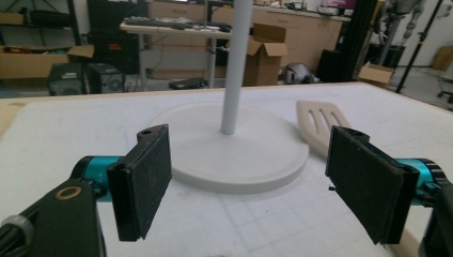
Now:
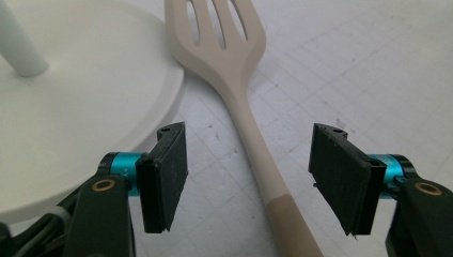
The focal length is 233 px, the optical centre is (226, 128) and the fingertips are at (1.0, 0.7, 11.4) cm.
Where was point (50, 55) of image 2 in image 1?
[237, 125]
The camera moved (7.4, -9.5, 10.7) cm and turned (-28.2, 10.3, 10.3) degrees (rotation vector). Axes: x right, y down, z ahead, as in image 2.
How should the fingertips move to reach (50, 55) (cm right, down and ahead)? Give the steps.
In image 1: (237, 125)
Lens distortion: small
With the camera's turn undone = (237, 125) rotated by (28.2, -10.3, -10.3) degrees = (180, 1)
Disparity in x = 180 - 50 = 130 px
Pixels from centre = 180 - 226 = -46 px
Depth = (focal length · move right - pixels from centre · move ahead) / disparity = (233 · 7.4 - (-46) · 10.7) / 130 = (1724.2 - (-492.2)) / 130 = 2216.4 / 130 = 17.0 cm
Right of the camera ≈ -13.0 cm
Down from the camera ≈ -5.4 cm
Offset = (right, down, depth) - fingertips = (-13.0, -5.4, 17.0) - (1.0, 0.7, 11.4) = (-14.0, -6.1, 5.6) cm
Is that point where the fingertips would close? no
